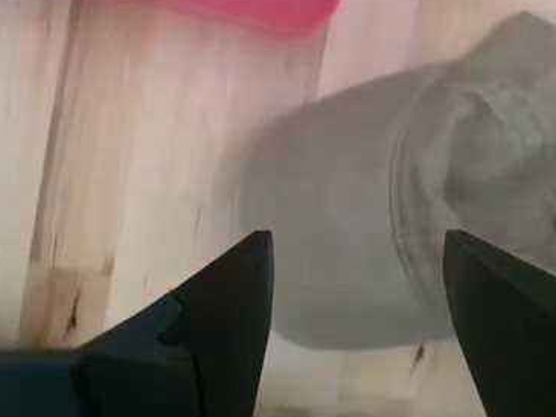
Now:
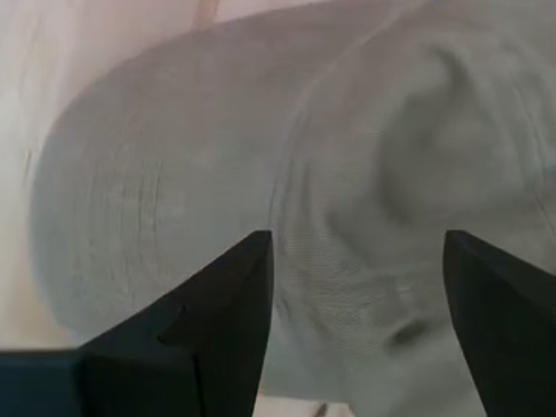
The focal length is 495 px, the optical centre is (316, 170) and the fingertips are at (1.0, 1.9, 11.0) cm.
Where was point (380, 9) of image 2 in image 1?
[422, 76]
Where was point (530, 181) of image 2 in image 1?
[530, 156]
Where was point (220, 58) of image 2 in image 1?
[334, 118]
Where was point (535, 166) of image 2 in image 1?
[531, 146]
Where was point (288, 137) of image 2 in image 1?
[392, 157]
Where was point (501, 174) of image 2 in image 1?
[514, 155]
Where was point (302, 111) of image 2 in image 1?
[396, 141]
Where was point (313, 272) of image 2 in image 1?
[432, 228]
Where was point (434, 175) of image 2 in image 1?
[478, 163]
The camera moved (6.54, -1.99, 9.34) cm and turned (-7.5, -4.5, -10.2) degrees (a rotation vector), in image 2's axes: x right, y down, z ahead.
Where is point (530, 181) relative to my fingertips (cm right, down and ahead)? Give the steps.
Match in image 1: (530, 156)
Lens distortion: small
Without the rotation = (530, 156) rotated by (7.5, 4.5, 10.2) degrees = (584, 133)
Parallax in x = 584 - 530 = 54 px
Pixels from centre = 584 - 316 = 268 px
Depth = (focal length * move right - pixels from centre * move ahead) / parallax = (495 * 6.54 - 268 * 9.34) / 54 = (3237.3 - 2503.12) / 54 = 734.18 / 54 = 13.6 cm
Right of the camera = (x - centre x) * depth / focal length = (530 - 316) * 13.6 / 495 = 5.9 cm
Down from the camera = (y - centre y) * depth / focal length = (181 - 170) * 13.6 / 495 = 0.3 cm
Offset = (right, down, depth) - fingertips = (5.9, 0.3, 13.6) - (1.0, 1.9, 11.0) = (4.9, -1.6, 2.6) cm
Between the fingers? no
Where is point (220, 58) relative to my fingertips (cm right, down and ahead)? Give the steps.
Match in image 1: (334, 118)
Lens distortion: small
Without the rotation = (334, 118) rotated by (7.5, 4.5, 10.2) degrees = (389, 59)
Parallax in x = 389 - 220 = 169 px
Pixels from centre = 389 - 316 = 73 px
Depth = (focal length * move right - pixels from centre * move ahead) / parallax = (495 * 6.54 - 73 * 9.34) / 169 = (3237.3 - 681.82) / 169 = 2555.48 / 169 = 15.1 cm
Right of the camera = (x - centre x) * depth / focal length = (220 - 316) * 15.1 / 495 = -2.9 cm
Down from the camera = (y - centre y) * depth / focal length = (58 - 170) * 15.1 / 495 = -3.4 cm
Offset = (right, down, depth) - fingertips = (-2.9, -3.4, 15.1) - (1.0, 1.9, 11.0) = (-3.9, -5.3, 4.1) cm
Between the fingers? no
